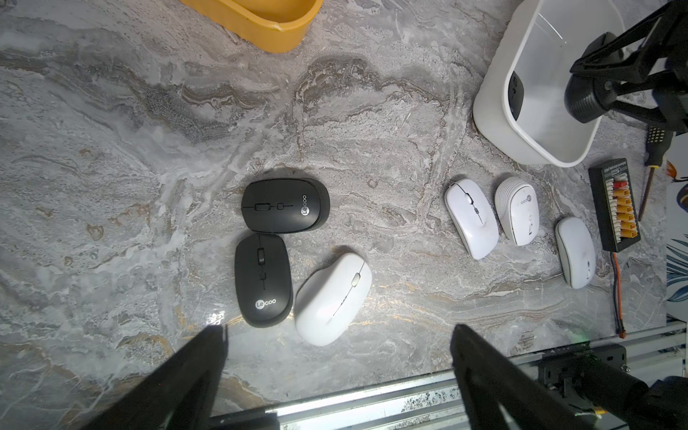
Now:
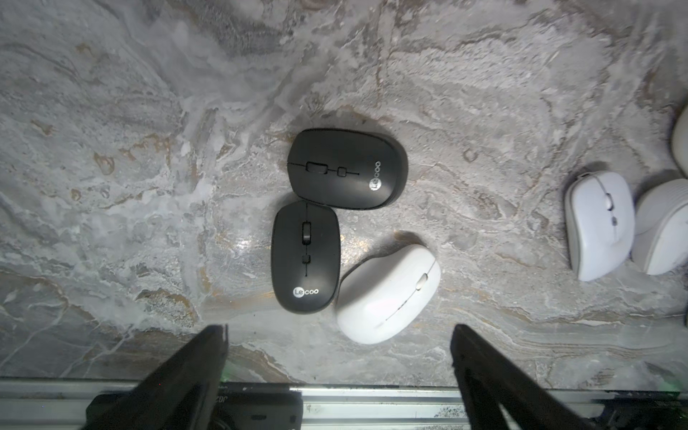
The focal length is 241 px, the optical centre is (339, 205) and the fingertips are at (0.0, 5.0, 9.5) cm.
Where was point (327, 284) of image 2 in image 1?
[282, 294]
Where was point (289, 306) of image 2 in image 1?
[254, 319]
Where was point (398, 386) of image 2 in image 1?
[363, 386]
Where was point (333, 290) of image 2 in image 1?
[288, 299]
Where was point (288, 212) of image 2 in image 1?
[246, 243]
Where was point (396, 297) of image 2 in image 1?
[338, 295]
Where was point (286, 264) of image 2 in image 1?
[247, 284]
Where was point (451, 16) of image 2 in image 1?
[338, 102]
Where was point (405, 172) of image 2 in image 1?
[326, 200]
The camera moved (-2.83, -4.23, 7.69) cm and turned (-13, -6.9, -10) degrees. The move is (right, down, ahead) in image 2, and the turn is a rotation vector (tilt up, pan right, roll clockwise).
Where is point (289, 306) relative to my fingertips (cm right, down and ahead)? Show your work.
Match in image 1: (254, 319)
Lens distortion: small
Without the rotation = (254, 319) rotated by (13, 6.9, 10) degrees = (278, 243)
Disparity in y = 243 − 306 = -63 px
Pixels from centre = 243 − 205 = 38 px
Depth = (focal length × move down − pixels from centre × move ahead) ÷ disparity = (241 × (-4.23) − 38 × 7.69) ÷ (-63) = (-1019.43 − 292.22) ÷ (-63) = -1311.65 ÷ (-63) = 20.8 cm
Right of the camera ≈ -4.4 cm
Down from the camera ≈ 8.2 cm
Offset = (right, down, depth) − fingertips = (-4.4, 8.2, 20.8) − (0.0, 5.0, 9.5) = (-4.4, 3.2, 11.3) cm
Between the fingers? no
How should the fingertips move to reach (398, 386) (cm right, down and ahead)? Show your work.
Match in image 1: (363, 386)
Lens distortion: small
Without the rotation = (363, 386) rotated by (13, 6.9, 10) degrees = (364, 317)
Disparity in y = 317 − 386 = -69 px
Pixels from centre = 317 − 205 = 112 px
Depth = (focal length × move down − pixels from centre × move ahead) ÷ disparity = (241 × (-4.23) − 112 × 7.69) ÷ (-69) = (-1019.43 − 861.28) ÷ (-69) = -1880.71 ÷ (-69) = 27.3 cm
Right of the camera ≈ 6.6 cm
Down from the camera ≈ 19.3 cm
Offset = (right, down, depth) − fingertips = (6.6, 19.3, 27.3) − (0.0, 5.0, 9.5) = (6.6, 14.3, 17.8) cm
Between the fingers? no
